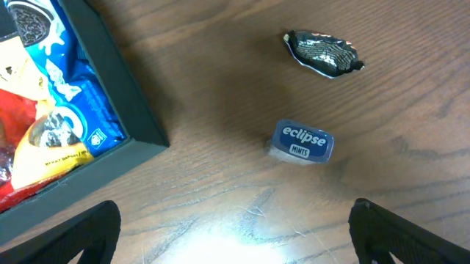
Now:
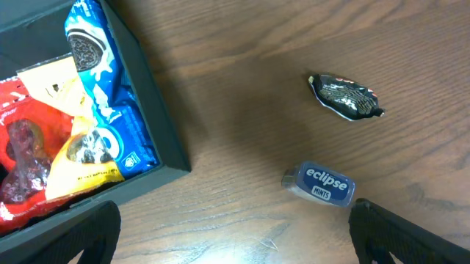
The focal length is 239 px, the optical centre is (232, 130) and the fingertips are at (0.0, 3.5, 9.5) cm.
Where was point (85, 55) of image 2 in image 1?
[30, 27]
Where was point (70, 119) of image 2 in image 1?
[33, 105]
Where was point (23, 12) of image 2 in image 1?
out of view
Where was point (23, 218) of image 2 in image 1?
out of view
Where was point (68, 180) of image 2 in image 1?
[36, 167]
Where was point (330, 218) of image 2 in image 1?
[316, 179]
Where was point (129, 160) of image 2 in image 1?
[95, 137]
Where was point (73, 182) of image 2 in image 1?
[42, 168]
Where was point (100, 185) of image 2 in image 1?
[70, 168]
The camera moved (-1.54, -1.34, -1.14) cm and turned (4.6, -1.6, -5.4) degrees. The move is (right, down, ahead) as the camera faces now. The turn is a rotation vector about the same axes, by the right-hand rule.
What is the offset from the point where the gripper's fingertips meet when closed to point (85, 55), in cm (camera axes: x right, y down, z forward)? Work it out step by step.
Match in image 1: (30, 27)
Lens distortion: small
Corrected for the turn = (30, 27) rotated by (-4.6, 1.6, 5.4) degrees = (57, 34)
Disparity in x = 57 - 85 = -28 px
Pixels from centre = 57 - 232 = -175 px
Depth = (focal length * move right - pixels from centre * move ahead) / disparity = (239 * (-1.54) - (-175) * (-1.14)) / (-28) = (-368.06 - 199.5) / (-28) = -567.56 / (-28) = 20.3 cm
Right of the camera ~ -12.7 cm
Down from the camera ~ -6.5 cm
Offset = (right, down, depth) - fingertips = (-12.7, -6.5, 20.3) - (0.0, 3.5, 9.5) = (-12.7, -10.0, 10.8) cm
Between the fingers? no
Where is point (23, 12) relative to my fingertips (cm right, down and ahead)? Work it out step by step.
Match in image 1: out of view, so can't triangulate
Depth by eye ~ 21.4 cm
Right of the camera ~ -18.9 cm
Down from the camera ~ -10.7 cm
Offset = (right, down, depth) - fingertips = (-18.9, -10.7, 21.4) - (0.0, 3.5, 9.5) = (-18.9, -14.2, 11.9) cm
Between the fingers? no
